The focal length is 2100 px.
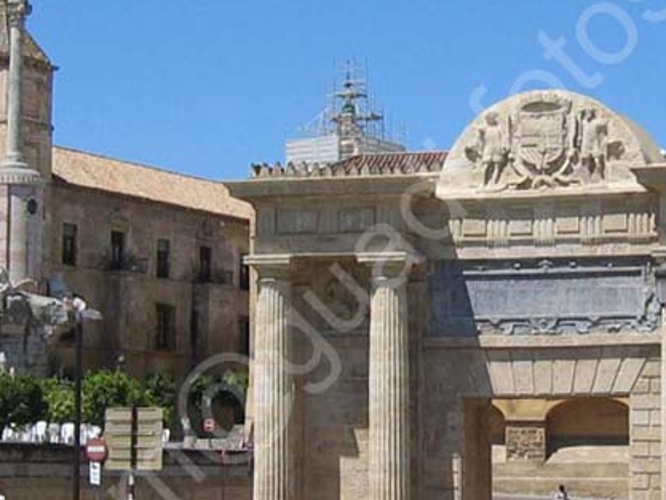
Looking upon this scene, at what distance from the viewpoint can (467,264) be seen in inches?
1455

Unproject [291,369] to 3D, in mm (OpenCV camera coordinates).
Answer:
(-740, 2134, 37424)

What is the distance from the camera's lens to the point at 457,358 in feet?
121

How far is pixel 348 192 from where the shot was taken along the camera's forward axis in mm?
36928

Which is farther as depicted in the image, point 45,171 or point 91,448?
point 45,171

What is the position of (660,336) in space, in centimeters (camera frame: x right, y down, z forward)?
(558, 147, 3565)

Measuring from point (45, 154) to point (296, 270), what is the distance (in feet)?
137

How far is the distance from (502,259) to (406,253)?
5.52 feet

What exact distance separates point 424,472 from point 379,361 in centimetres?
223

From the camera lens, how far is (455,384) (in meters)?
37.0

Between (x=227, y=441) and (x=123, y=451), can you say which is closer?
(x=123, y=451)

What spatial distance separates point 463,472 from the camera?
37.0 meters

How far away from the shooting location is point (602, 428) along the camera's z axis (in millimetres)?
75114

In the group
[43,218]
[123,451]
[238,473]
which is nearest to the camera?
[123,451]

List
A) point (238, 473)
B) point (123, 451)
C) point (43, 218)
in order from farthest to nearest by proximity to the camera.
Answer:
point (43, 218), point (238, 473), point (123, 451)

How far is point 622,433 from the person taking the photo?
7447 cm

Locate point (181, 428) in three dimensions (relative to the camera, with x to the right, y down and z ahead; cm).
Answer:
(-567, 668, 7857)

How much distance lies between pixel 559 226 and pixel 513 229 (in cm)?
85

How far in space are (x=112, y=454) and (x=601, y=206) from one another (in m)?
9.38

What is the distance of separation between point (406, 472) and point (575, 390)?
3.25 metres

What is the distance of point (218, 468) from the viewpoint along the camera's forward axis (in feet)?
182

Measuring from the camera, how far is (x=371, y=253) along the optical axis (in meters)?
36.7

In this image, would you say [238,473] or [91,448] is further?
[238,473]
